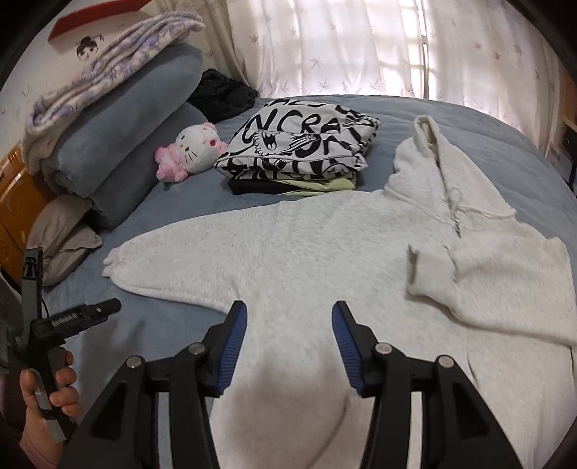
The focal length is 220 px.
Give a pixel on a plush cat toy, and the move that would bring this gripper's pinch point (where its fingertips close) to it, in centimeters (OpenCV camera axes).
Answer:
(191, 152), offset (-26.9, -30.3, 39.7)

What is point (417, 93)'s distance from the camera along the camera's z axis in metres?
0.80

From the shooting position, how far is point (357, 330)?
88mm

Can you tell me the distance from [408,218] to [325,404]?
0.901ft

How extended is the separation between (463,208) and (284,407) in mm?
394

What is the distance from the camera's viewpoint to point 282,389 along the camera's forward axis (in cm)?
19.0

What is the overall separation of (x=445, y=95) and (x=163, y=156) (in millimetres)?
1307

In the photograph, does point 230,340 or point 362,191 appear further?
point 362,191

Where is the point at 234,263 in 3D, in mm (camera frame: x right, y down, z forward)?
(-81, 20, 320)

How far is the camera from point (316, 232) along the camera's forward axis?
326 millimetres

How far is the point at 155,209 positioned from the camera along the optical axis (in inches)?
19.67

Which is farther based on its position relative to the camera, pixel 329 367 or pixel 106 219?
pixel 106 219

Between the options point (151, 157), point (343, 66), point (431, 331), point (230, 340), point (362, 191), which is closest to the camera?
point (230, 340)

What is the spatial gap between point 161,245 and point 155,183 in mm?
338

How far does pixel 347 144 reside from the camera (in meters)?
0.38

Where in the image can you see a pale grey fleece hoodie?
(307, 253)

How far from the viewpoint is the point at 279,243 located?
33.0cm

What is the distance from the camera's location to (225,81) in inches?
35.09

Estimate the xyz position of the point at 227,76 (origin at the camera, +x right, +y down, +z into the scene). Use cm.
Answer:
(-36.5, -101.3, 97.1)
